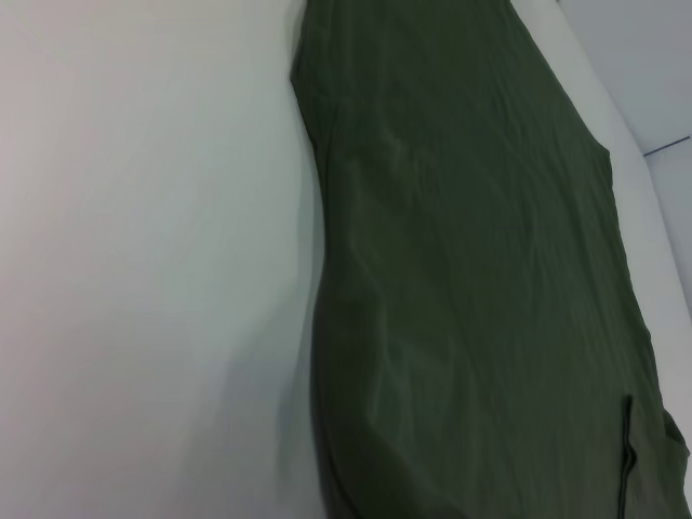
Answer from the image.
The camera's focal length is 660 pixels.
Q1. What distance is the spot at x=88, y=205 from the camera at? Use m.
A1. 0.178m

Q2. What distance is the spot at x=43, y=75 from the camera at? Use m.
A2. 0.180m

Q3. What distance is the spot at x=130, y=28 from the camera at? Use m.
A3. 0.213m

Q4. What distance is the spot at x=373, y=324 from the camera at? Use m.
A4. 0.263m

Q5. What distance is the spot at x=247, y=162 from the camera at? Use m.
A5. 0.240m

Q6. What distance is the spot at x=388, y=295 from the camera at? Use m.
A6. 0.281m

